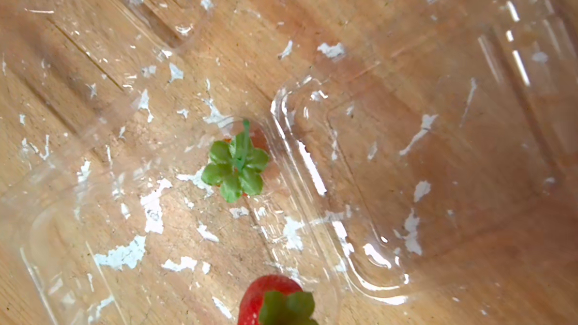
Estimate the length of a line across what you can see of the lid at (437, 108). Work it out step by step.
Real size ≈ 10.8 cm
Opposite edges: (398, 21), (505, 259)
Apparent size = √((505 - 398)² + (259 - 21)²) = 261 px
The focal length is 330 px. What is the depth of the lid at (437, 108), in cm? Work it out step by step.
Depth = focal length · real size / apparent size = 330 · 10.8 / 261 = 13.7 cm
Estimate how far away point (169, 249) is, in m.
0.184
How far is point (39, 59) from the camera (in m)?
0.187
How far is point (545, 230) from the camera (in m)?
0.138
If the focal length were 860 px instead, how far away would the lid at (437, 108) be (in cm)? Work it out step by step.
Depth = focal length · real size / apparent size = 860 · 10.8 / 261 = 35.6 cm
